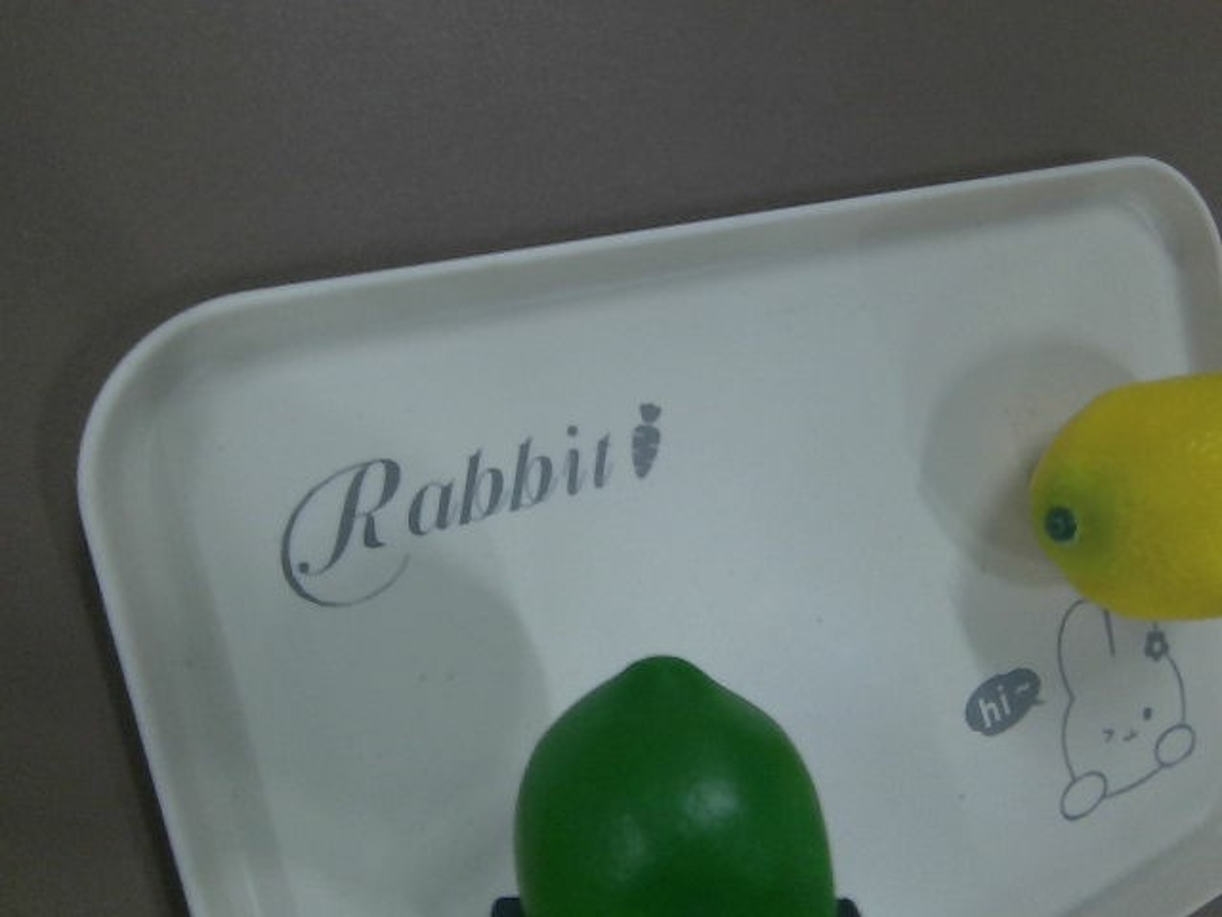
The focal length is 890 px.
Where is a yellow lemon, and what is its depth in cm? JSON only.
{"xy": [1142, 503], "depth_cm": 20.8}
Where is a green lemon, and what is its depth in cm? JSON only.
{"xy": [669, 791], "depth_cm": 12.8}
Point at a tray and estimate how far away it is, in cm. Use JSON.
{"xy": [764, 381], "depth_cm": 21.8}
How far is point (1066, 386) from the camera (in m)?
0.257
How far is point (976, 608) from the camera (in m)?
0.244
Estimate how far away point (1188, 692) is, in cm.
27.9
